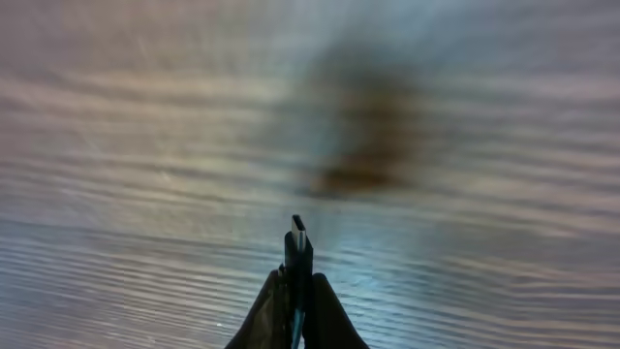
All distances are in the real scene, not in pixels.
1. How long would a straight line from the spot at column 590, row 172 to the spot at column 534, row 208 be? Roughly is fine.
21 mm
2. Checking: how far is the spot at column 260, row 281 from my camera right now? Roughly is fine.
140 mm
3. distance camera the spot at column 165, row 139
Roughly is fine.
129 mm
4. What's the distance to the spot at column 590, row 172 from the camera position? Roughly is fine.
107 mm
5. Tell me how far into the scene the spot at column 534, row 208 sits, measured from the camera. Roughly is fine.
113 mm
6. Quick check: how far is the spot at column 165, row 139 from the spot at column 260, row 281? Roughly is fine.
73 mm
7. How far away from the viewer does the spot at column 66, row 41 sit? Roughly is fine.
125 mm
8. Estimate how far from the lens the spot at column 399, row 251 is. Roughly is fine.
125 mm
